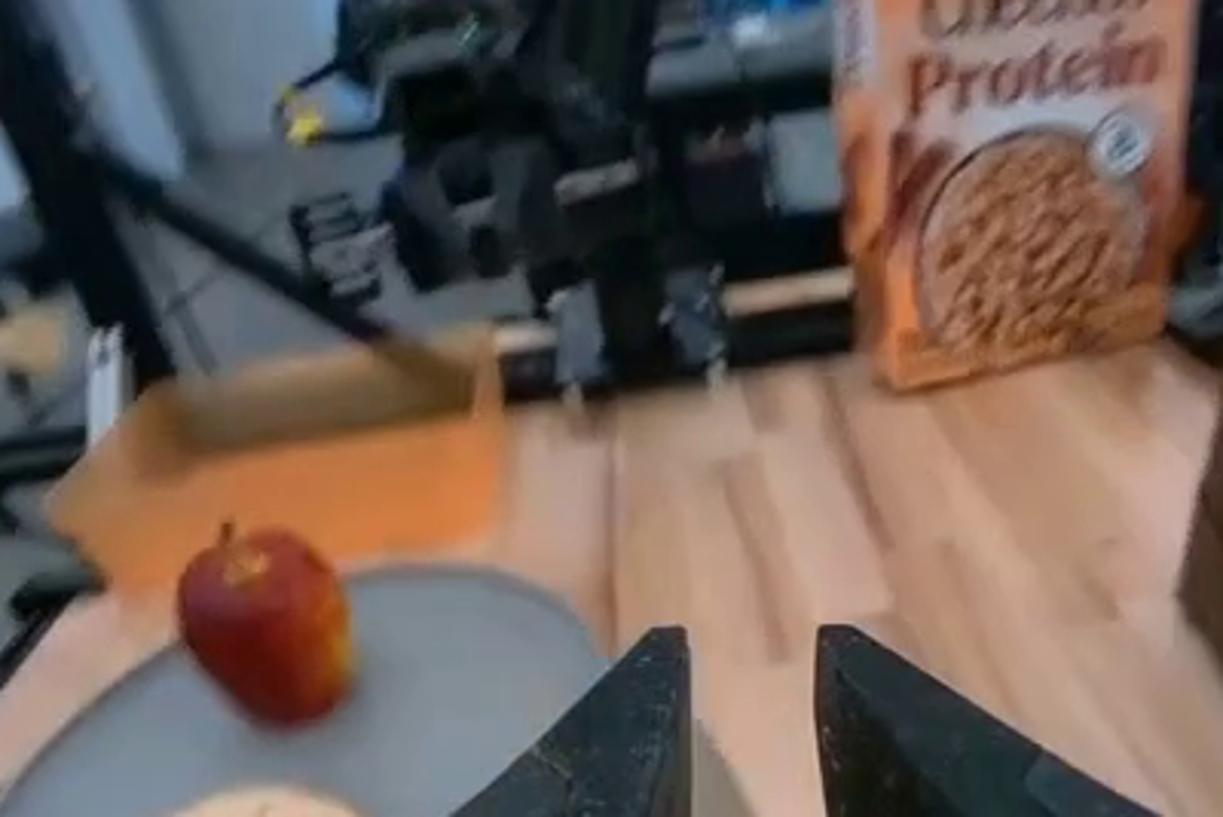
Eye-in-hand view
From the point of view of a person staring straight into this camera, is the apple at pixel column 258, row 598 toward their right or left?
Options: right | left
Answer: right
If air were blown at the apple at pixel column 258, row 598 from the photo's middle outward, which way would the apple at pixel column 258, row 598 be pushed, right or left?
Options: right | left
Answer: left
